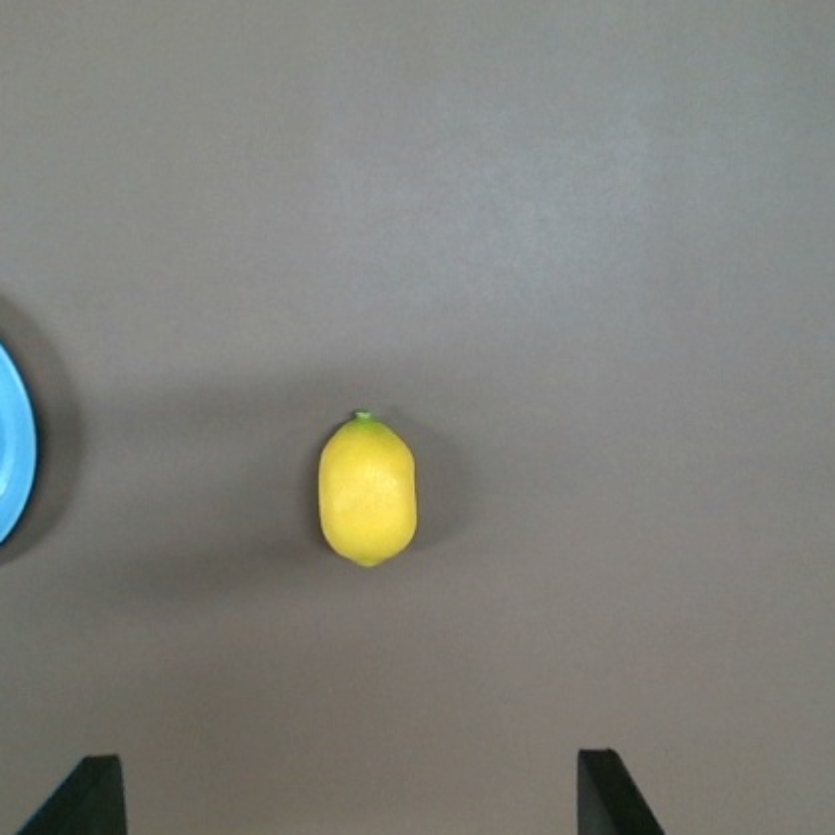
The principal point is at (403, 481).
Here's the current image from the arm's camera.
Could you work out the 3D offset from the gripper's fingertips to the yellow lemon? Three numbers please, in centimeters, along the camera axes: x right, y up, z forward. -1.0, 5.3, 27.6
